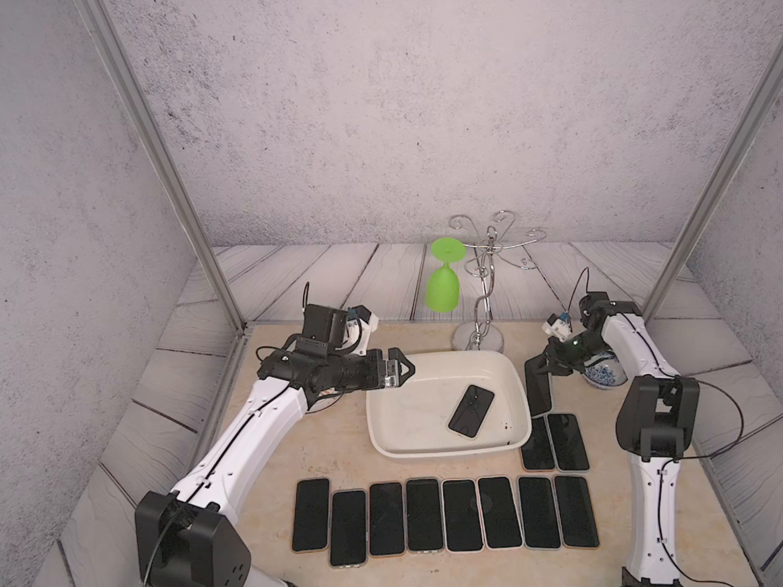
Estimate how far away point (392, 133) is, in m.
0.880
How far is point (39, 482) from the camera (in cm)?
61.6
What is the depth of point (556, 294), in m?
1.211
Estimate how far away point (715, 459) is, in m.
0.990
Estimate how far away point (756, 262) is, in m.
0.861
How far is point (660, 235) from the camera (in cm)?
106.1
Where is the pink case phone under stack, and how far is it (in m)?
(476, 399), 1.057 m
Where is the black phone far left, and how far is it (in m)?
(348, 514), 0.878 m
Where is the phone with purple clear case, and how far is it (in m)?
(311, 496), 0.901 m
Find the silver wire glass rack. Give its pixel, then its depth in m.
(496, 240), 0.941 m
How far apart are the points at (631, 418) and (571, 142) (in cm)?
59.3
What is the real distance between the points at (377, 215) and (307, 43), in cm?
35.8
